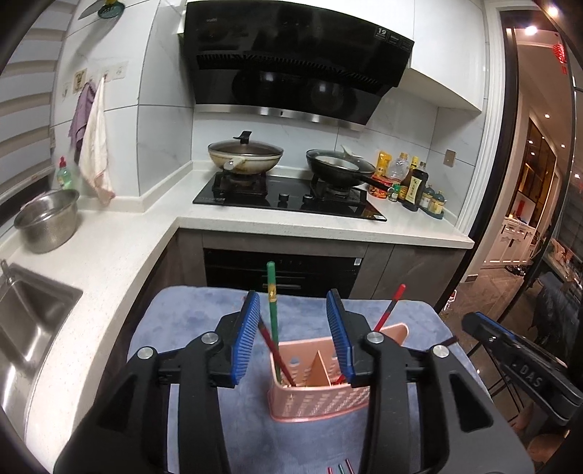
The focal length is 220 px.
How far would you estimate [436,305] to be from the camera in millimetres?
1114

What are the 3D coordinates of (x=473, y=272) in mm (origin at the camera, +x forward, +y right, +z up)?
(1938, 2090, -409)

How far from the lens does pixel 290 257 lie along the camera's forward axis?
0.80 metres

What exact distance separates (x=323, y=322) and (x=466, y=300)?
2193 millimetres

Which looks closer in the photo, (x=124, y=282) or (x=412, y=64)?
(x=124, y=282)

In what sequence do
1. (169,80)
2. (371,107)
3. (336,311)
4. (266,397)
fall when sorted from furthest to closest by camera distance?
(371,107)
(169,80)
(266,397)
(336,311)

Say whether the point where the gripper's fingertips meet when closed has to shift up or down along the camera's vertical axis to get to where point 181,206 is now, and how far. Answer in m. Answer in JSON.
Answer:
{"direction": "up", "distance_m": 0.139}

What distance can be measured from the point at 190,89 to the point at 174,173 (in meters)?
0.44

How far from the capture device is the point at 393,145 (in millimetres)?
1196

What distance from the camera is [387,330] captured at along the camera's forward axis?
26.9 centimetres

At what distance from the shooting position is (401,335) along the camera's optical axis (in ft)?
0.88

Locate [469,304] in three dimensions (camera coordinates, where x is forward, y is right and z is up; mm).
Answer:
(1666, 1799, -683)

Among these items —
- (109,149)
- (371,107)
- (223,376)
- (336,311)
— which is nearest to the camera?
(223,376)

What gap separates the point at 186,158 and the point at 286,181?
21.57 inches

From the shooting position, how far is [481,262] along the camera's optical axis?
188.6 centimetres

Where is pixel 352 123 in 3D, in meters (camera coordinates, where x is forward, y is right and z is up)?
(1.044, 0.319, 0.598)

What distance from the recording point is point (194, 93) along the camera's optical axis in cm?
91.5

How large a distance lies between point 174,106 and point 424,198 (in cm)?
137.6

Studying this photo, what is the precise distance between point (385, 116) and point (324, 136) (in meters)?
0.41

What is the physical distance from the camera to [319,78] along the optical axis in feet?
2.71

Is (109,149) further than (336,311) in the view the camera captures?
Yes

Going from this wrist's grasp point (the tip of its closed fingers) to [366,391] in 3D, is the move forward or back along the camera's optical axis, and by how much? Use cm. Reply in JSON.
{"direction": "forward", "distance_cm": 9.7}

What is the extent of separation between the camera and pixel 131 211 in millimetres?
619

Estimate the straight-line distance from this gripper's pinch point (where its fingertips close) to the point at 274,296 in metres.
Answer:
0.09

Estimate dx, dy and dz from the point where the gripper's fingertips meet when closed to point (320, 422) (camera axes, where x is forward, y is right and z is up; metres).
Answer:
(0.123, 0.043, -0.248)

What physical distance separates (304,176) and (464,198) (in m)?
0.92

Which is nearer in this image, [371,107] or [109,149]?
[109,149]
